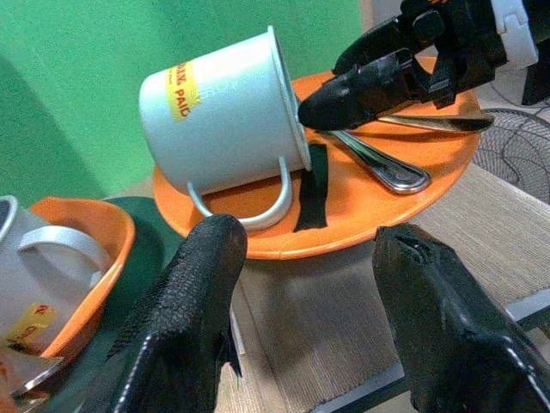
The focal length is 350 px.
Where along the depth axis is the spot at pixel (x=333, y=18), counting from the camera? 385 millimetres.
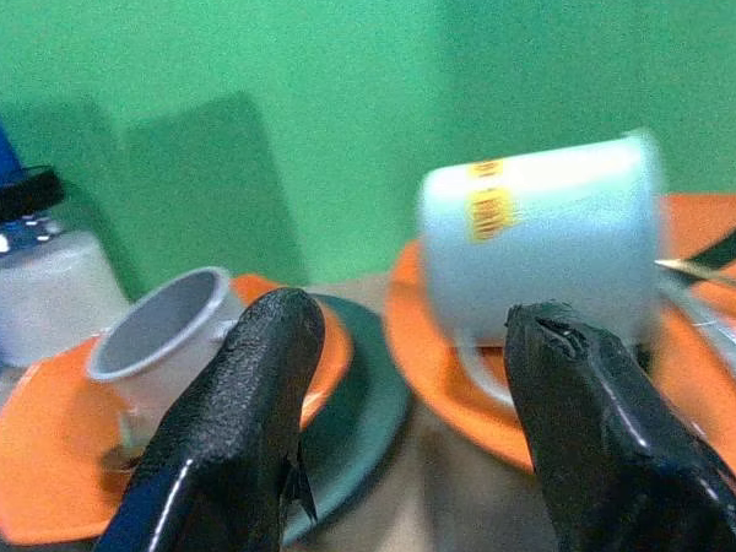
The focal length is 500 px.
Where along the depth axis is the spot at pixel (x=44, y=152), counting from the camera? 419 millimetres.
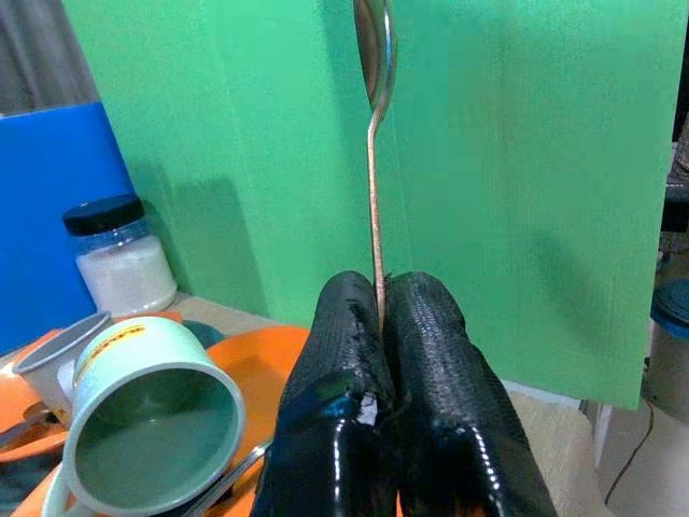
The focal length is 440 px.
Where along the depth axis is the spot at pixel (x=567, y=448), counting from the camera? 292 millimetres.
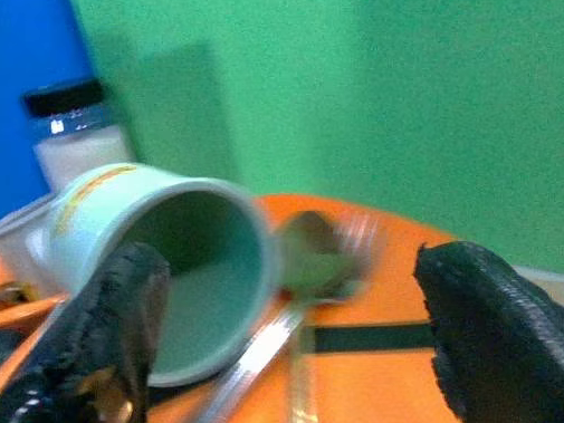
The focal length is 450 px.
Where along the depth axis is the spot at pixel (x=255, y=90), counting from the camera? 390 millimetres.
